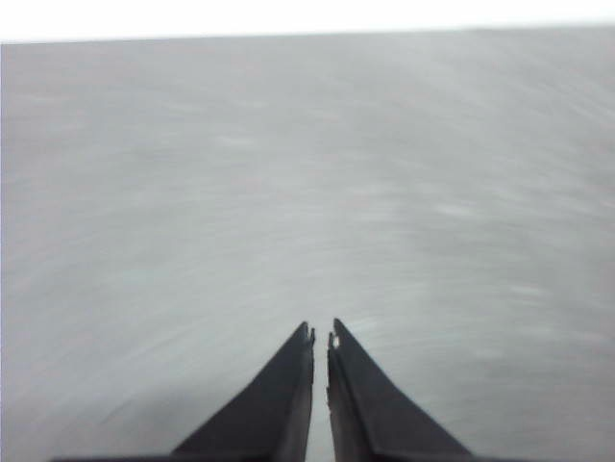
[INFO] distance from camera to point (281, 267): 32.3 cm
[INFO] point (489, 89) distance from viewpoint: 54.1 cm
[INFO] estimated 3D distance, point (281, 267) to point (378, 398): 24.3 cm
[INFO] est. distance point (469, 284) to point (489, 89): 32.5 cm
